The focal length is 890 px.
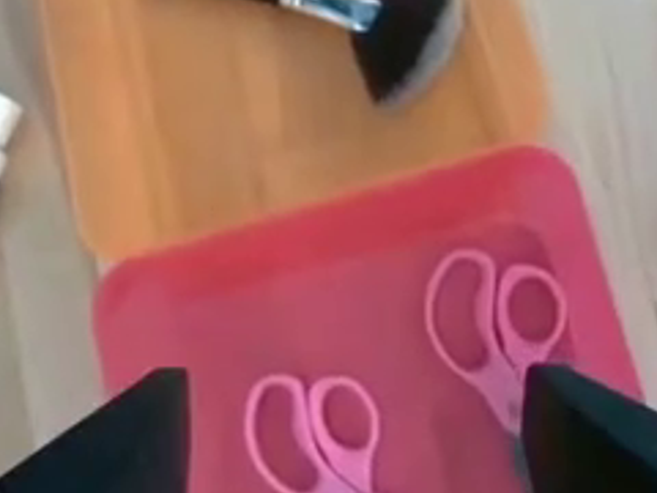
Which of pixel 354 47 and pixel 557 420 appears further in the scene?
pixel 354 47

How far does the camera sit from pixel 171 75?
16.84 inches

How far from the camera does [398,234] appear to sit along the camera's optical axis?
0.376 meters

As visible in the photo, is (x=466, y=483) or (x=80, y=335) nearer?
(x=466, y=483)

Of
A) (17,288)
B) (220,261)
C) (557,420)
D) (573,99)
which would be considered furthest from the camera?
(17,288)

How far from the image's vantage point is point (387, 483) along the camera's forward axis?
36.7cm

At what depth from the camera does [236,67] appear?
0.422m

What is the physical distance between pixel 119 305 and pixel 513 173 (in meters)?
0.160

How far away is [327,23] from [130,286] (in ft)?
0.518

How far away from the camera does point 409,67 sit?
39.4 centimetres

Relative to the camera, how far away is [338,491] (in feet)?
1.187

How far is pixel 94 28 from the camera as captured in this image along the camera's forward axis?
0.441 meters

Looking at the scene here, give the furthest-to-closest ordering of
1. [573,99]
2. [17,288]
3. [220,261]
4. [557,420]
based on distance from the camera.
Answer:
[17,288]
[573,99]
[220,261]
[557,420]

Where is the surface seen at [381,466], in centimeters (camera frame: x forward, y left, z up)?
(36.8, -2.2, -9.1)

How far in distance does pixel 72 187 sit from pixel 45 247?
3.2 cm

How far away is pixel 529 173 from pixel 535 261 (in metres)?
0.050

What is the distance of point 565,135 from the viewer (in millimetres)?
386

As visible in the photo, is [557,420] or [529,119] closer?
[557,420]

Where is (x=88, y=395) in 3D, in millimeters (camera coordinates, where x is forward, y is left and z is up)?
(402, 110, -68)

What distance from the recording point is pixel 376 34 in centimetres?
40.1

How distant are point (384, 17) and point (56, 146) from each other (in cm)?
17.0

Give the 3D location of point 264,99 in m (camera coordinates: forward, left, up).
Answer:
(0.416, 0.030, 0.068)

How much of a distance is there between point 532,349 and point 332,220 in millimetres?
97
